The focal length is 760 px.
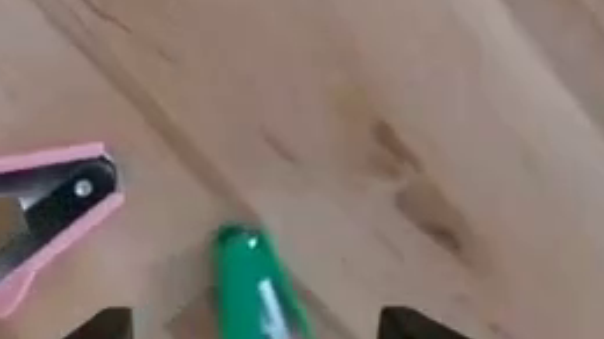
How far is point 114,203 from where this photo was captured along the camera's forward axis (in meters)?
0.20

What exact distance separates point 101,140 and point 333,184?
0.07 metres

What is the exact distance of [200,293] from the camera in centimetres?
22.0

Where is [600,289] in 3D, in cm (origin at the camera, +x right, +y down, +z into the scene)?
(8.8, 3.6, 23.8)

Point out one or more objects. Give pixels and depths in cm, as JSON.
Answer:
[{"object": "pink staple remover", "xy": [68, 200], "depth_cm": 19.6}, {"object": "small green stapler", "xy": [249, 293], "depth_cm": 20.4}]

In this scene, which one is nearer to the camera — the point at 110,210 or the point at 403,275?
the point at 110,210

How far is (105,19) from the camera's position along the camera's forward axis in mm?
202

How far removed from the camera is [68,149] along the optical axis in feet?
0.64

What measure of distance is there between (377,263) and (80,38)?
0.352 feet

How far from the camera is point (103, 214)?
0.20 meters

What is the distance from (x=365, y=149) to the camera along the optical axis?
0.22 metres

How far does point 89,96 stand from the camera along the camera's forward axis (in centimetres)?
20.5

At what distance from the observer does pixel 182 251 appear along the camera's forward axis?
21.7cm

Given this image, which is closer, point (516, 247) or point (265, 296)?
point (265, 296)

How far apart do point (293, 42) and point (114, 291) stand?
8.8 cm

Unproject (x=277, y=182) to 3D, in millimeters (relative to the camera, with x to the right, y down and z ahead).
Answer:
(-8, 4, 217)

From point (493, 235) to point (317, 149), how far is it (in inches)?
2.31
